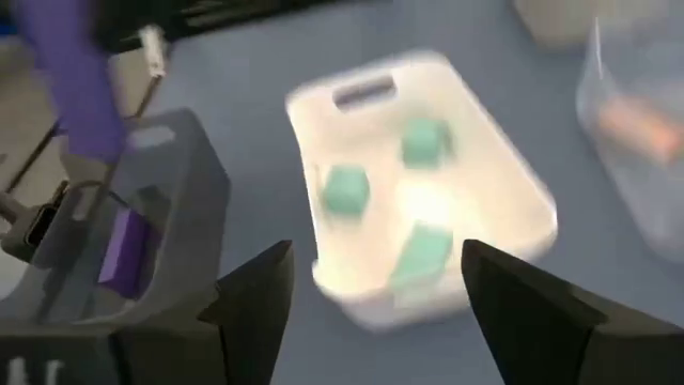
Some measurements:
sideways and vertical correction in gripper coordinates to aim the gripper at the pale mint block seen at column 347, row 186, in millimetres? 8 millimetres left; 35 millimetres down
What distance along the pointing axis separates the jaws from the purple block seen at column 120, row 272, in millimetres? 149 millimetres
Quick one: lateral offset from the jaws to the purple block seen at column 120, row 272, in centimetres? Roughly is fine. 20 centimetres left
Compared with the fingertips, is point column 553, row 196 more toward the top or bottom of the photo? top
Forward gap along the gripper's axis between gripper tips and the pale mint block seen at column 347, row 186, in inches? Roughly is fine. 7 inches
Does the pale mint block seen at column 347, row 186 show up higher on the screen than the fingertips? yes
